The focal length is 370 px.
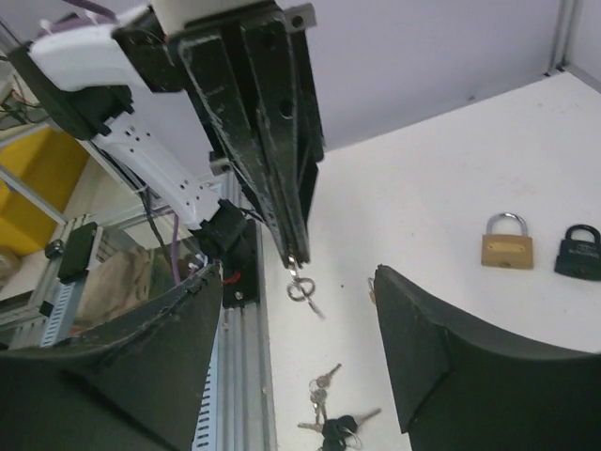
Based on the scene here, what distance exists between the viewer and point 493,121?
28.80 inches

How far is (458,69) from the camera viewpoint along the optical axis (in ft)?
2.66

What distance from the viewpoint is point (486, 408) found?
0.06m

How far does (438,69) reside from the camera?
80.6 cm

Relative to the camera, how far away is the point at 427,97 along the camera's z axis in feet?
2.80

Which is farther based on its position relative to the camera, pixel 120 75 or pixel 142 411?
pixel 120 75

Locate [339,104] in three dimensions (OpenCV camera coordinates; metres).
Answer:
(0.086, -0.283, 0.839)

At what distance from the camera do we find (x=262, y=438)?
0.49m

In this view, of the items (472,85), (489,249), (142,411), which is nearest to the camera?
(142,411)

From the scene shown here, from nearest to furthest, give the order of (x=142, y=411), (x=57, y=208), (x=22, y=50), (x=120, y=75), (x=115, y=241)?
(x=142, y=411) < (x=120, y=75) < (x=22, y=50) < (x=115, y=241) < (x=57, y=208)

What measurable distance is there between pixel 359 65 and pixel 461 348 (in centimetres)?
80.2

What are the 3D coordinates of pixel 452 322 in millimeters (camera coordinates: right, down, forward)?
(36, 22, 86)

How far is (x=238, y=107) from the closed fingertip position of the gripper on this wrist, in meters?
0.09

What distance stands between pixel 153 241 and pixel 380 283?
105.5cm

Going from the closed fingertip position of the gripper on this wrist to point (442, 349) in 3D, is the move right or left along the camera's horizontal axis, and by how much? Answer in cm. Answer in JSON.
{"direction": "right", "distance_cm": 3.1}

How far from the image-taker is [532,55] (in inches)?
31.83

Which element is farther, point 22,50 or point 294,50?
point 22,50

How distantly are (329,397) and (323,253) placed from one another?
246mm

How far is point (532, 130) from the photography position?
684 millimetres

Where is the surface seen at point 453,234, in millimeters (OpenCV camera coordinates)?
(248, 10, 597)

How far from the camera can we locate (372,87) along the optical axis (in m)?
0.82

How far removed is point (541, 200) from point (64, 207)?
292.5 cm

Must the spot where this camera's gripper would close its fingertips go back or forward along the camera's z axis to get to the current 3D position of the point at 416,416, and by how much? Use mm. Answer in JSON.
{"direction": "back", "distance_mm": 57}

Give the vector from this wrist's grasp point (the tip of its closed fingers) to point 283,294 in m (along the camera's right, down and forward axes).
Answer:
(-0.031, 0.097, 0.480)

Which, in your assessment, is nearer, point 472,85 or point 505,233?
point 505,233

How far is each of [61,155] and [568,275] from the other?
3150mm

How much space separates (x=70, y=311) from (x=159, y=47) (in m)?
0.73
